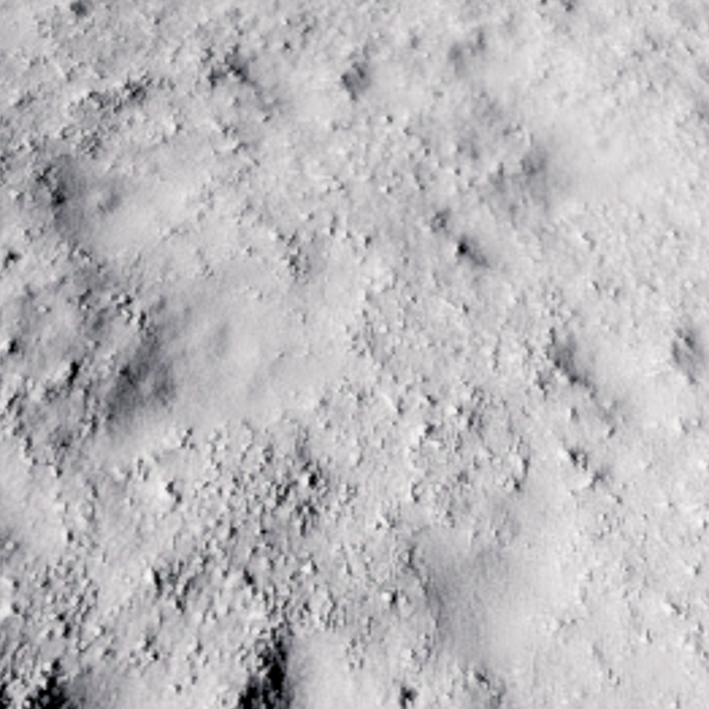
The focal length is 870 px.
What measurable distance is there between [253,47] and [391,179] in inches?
79.2

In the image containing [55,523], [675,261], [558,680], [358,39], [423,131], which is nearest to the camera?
[558,680]

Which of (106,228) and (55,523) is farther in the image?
(106,228)

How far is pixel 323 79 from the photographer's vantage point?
28.0ft

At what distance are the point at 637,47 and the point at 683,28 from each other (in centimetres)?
82

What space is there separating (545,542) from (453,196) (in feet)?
11.2

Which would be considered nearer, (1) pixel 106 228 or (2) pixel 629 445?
(2) pixel 629 445

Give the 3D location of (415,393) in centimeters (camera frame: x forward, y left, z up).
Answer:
(642, -49, -30)

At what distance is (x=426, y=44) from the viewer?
913cm

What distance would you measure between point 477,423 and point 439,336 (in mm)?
828

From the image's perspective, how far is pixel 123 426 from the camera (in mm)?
6046

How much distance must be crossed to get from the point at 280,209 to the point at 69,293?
1.74 meters

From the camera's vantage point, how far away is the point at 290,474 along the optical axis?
19.4 ft

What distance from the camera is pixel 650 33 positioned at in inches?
381

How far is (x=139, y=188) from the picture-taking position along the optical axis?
738 centimetres

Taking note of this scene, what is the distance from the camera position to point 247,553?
18.2 feet

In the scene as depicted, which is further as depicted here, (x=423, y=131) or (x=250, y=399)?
(x=423, y=131)

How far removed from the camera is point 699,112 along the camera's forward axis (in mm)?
8818

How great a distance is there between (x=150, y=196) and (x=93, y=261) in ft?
2.59

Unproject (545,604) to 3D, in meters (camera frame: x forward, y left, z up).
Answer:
(5.47, -1.26, -1.64)

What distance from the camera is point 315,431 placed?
20.2ft

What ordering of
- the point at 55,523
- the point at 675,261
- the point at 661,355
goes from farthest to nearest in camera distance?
the point at 675,261
the point at 661,355
the point at 55,523

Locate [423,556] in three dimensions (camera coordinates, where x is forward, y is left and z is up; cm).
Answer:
(563, -48, -132)
